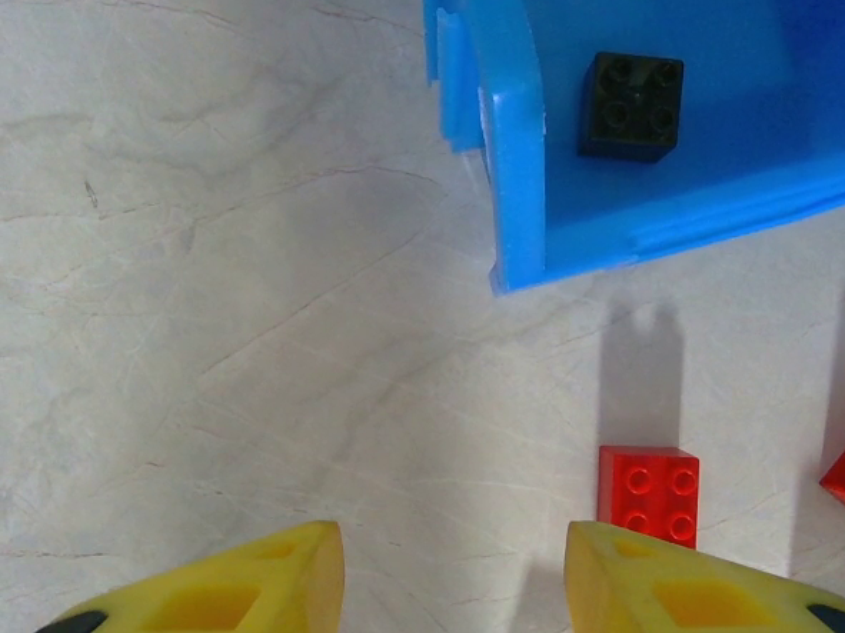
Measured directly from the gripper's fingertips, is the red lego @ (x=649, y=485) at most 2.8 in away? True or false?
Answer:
False
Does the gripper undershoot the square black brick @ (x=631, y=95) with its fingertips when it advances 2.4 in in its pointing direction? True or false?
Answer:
True
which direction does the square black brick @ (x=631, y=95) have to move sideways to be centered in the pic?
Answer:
left
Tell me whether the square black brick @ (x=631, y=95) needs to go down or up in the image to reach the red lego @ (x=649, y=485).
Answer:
down
